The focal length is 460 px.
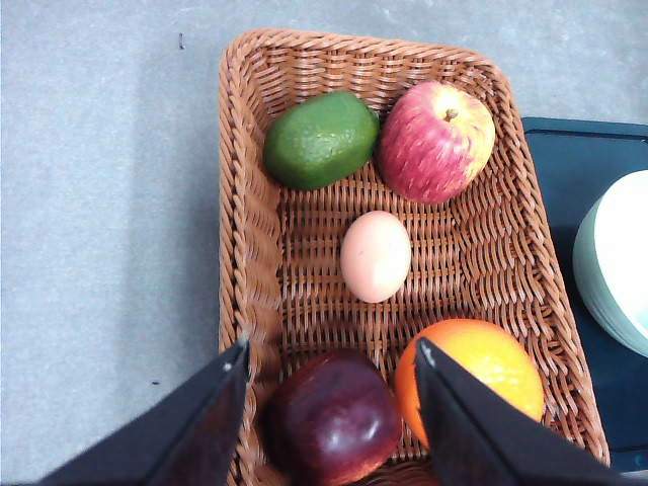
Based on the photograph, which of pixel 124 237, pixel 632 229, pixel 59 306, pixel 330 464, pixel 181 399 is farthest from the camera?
pixel 632 229

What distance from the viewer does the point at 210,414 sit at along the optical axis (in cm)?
9.2

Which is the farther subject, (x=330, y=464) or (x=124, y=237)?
(x=124, y=237)

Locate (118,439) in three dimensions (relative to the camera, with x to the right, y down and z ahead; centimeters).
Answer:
(-3.7, 3.4, 7.8)

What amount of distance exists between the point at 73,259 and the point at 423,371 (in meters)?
0.252

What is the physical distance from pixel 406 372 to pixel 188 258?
154mm

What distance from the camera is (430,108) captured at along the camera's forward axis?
0.280 metres

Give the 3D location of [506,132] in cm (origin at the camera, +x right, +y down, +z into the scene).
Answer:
(11.4, -7.4, 31.1)

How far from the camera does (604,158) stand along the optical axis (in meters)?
0.399

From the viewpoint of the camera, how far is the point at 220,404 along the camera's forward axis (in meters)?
0.097

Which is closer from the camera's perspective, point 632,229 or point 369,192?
point 369,192

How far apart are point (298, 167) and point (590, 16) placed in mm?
392

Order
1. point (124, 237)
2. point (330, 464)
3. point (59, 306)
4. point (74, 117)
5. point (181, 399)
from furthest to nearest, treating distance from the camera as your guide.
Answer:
point (74, 117) > point (124, 237) > point (59, 306) > point (330, 464) > point (181, 399)

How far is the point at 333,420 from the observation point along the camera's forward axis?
0.702 feet

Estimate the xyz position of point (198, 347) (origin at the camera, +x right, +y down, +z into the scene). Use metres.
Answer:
(-0.084, 0.064, 0.280)

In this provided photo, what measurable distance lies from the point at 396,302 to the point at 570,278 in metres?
0.142

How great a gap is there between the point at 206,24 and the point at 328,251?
21.4 centimetres

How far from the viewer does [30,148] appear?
0.304m

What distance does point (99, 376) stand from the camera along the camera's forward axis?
0.264 m

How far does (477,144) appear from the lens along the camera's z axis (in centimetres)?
28.0

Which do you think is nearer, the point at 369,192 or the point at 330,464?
the point at 330,464

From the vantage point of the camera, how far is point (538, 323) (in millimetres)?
276

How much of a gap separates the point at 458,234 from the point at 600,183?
15.2cm
